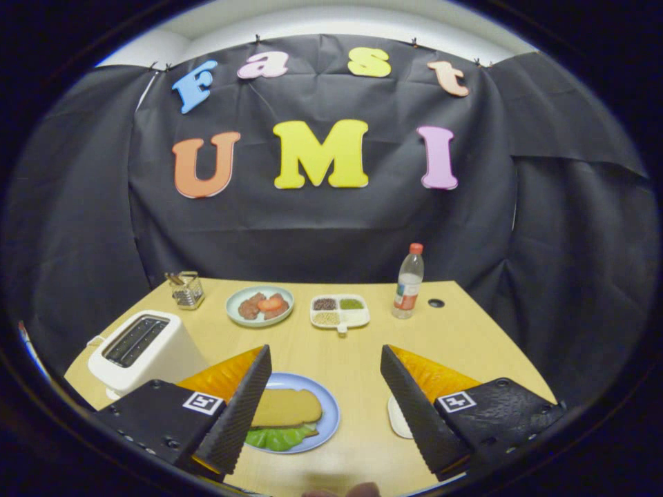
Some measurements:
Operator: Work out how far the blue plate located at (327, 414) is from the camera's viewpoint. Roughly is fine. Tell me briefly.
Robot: Somewhere near 27 centimeters.
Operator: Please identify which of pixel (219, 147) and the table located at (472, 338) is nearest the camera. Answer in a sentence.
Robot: The table located at (472, 338) is in front.
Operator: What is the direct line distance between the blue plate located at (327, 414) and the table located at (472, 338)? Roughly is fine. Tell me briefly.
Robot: Around 42 centimeters.
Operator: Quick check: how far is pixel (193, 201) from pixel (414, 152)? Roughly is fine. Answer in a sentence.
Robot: I get 91 centimeters.
